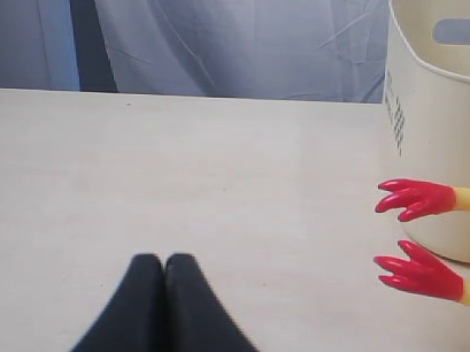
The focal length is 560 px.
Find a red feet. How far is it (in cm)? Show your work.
Position in the image: (422, 197)
Edge pixels: (415, 181), (415, 217)
Apparent span = 217 - 181 = 36 px
Actual span: about 2.1 cm
Depth = focal length * actual span / apparent span = 560 * 2.1 / 36 = 32.7 cm
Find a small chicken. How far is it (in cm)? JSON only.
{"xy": [422, 274], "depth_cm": 29.8}
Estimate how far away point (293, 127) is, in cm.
62.0
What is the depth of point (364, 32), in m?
0.776
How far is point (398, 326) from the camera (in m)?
0.366
